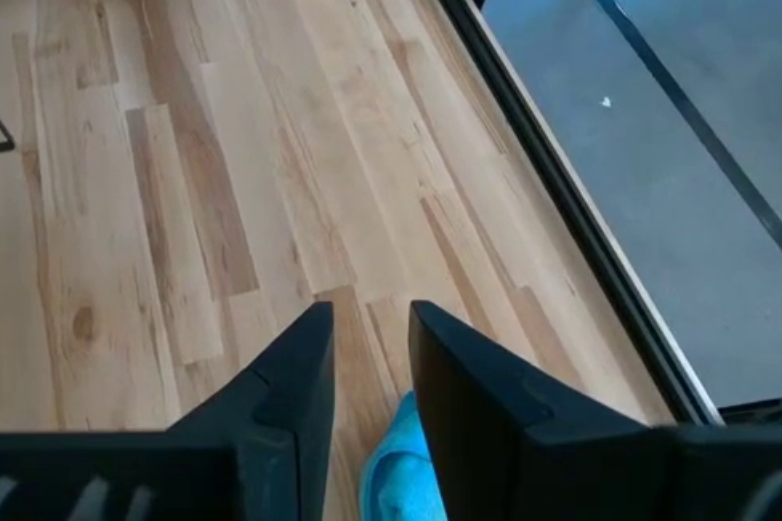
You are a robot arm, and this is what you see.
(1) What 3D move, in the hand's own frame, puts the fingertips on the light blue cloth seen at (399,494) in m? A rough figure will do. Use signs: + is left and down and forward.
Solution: -0.04, +0.25, +0.19
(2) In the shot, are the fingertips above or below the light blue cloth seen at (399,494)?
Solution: above
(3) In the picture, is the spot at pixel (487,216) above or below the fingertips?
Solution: above
